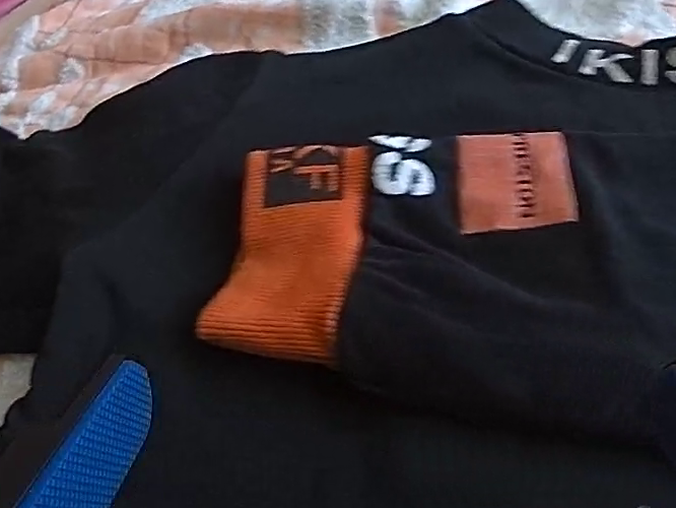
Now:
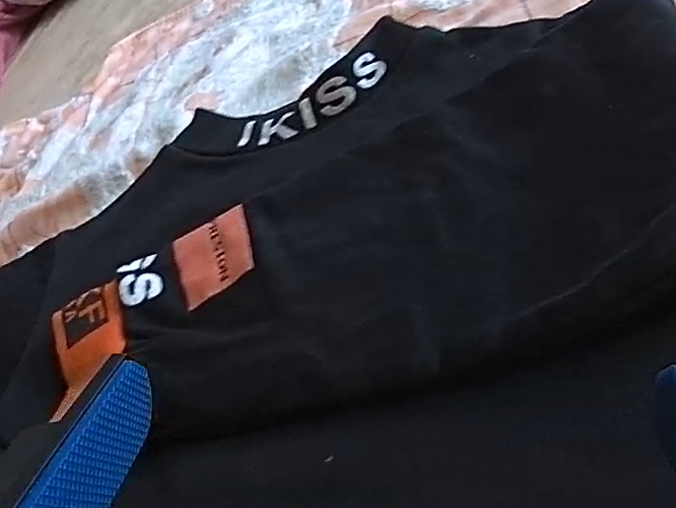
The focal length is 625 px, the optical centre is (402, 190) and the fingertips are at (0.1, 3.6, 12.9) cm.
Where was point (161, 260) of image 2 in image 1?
[437, 152]
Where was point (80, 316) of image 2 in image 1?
[297, 172]
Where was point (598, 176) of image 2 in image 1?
out of view
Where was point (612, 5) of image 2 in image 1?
out of view
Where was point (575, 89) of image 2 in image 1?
out of view
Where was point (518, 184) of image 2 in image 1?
out of view
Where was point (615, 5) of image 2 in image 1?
out of view
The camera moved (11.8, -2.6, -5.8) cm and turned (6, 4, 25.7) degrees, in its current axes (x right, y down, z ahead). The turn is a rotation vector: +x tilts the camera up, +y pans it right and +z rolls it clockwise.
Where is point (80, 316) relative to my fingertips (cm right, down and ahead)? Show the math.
Match in image 1: (297, 172)
Lens distortion: too large to triangulate
Depth ≈ 28.9 cm
Right of the camera ≈ -16.7 cm
Down from the camera ≈ 6.6 cm
Offset = (right, down, depth) - fingertips = (-16.7, 6.6, 28.9) - (0.1, 3.6, 12.9) = (-16.8, 3.0, 16.0) cm
Between the fingers? no
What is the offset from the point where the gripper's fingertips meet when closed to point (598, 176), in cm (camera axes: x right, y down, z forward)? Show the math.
Match in image 1: out of view, so can't triangulate
Depth ≈ 23.6 cm
Right of the camera ≈ 7.7 cm
Down from the camera ≈ -0.5 cm
Offset = (right, down, depth) - fingertips = (7.7, -0.5, 23.6) - (0.1, 3.6, 12.9) = (7.6, -4.1, 10.7) cm
Between the fingers? no
